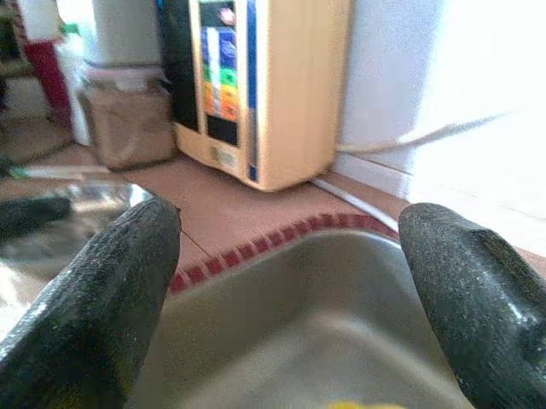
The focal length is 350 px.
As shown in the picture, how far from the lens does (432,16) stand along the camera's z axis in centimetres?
37.3

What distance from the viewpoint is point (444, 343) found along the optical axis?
75 millimetres

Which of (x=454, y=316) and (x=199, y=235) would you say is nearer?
(x=454, y=316)

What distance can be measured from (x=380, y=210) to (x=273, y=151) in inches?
5.86

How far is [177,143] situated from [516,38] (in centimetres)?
45.2

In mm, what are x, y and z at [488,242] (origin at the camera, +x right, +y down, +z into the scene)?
(44, 9, 69)

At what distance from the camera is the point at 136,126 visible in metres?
0.50

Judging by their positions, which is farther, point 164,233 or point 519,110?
point 519,110

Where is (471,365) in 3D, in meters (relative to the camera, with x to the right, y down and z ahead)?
(0.039, 0.033, 0.066)

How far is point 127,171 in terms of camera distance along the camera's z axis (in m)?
0.52

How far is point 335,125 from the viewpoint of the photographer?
483 millimetres

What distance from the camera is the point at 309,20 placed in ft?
1.22

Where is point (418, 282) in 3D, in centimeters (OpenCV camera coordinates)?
(3.8, 2.1, 8.7)

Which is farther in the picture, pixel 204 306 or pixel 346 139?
pixel 346 139

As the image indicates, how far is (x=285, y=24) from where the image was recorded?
13.81 inches

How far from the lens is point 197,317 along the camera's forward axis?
327 millimetres

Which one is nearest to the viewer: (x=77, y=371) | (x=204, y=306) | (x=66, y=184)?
(x=77, y=371)

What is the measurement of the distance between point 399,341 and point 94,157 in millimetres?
539

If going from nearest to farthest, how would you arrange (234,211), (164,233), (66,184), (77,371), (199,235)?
(77,371) → (164,233) → (199,235) → (234,211) → (66,184)

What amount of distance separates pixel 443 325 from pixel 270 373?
37.0 cm

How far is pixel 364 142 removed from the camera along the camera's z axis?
0.48 m

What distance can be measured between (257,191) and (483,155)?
0.895 ft

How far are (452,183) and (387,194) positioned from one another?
8.7cm
